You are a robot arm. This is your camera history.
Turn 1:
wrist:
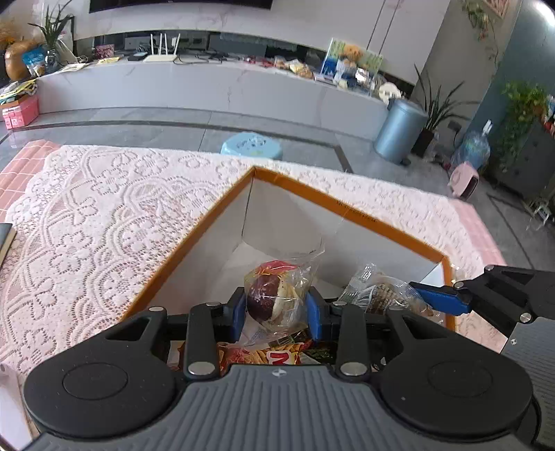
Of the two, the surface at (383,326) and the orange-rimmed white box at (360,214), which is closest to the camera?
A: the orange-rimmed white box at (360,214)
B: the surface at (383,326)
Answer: B
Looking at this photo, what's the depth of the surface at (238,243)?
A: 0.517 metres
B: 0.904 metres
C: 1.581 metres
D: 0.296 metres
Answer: D
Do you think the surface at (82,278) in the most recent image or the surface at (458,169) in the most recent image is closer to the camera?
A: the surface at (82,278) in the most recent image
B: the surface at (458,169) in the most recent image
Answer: A
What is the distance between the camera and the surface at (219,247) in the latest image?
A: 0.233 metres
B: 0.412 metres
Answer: A
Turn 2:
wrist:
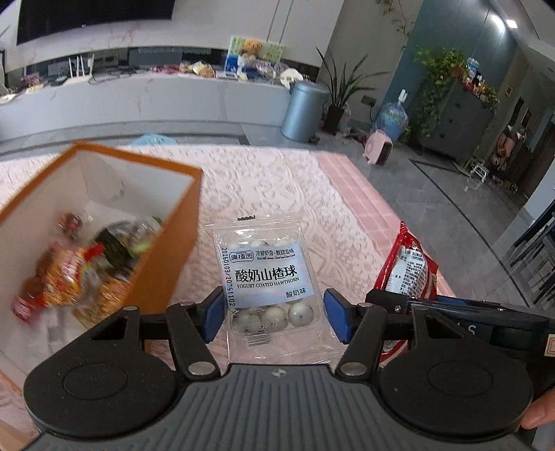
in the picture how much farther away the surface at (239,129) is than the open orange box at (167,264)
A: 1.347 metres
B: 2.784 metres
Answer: A
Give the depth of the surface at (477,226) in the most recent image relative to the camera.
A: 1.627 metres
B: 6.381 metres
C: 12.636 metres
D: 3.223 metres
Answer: A
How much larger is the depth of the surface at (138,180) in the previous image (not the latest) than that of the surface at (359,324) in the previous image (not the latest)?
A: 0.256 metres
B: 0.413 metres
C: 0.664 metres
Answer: A
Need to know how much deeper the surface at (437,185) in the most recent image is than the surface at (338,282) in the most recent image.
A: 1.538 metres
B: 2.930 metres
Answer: A
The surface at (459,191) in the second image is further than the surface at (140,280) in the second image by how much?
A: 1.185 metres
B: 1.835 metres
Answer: B
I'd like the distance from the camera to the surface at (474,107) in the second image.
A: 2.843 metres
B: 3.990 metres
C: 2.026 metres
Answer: C
